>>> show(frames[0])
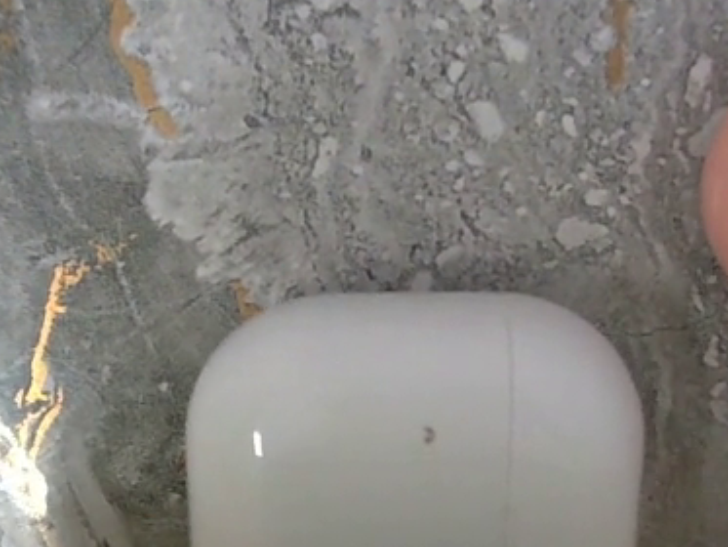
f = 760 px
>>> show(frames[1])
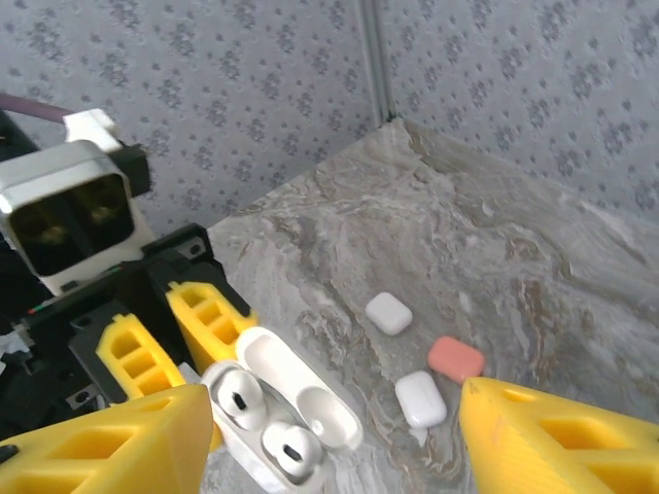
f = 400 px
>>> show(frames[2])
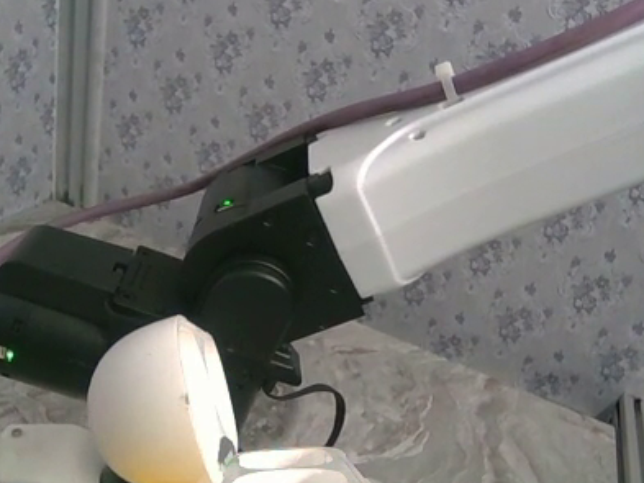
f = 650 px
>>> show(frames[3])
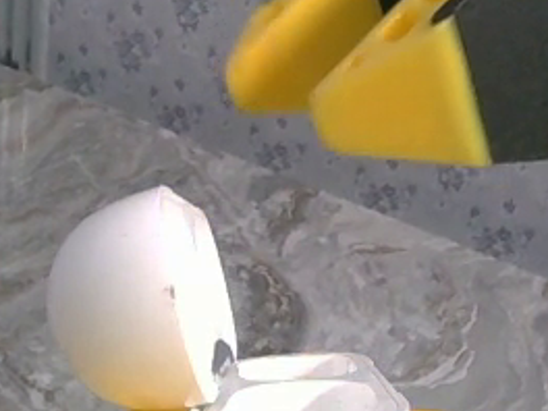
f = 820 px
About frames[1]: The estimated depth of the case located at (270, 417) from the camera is 0.15 m.
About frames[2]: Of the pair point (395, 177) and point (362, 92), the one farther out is point (362, 92).
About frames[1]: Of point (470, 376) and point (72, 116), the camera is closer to point (72, 116).
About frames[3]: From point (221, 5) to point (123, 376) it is 0.73 m.
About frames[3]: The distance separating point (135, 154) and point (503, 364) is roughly 0.36 m.
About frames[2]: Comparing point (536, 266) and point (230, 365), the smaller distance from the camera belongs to point (230, 365).
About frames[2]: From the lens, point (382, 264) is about 0.24 m away.
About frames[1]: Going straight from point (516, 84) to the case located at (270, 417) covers 0.64 m.
